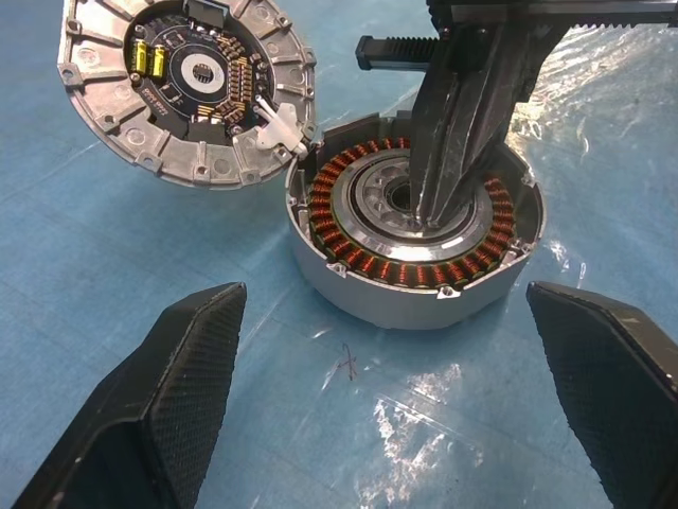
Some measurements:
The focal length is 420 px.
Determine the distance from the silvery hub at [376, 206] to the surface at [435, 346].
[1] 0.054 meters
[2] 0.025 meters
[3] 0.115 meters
1
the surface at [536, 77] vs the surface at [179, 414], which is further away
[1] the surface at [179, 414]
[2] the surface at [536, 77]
2
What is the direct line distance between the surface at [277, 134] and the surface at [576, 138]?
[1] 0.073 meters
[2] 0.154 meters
2
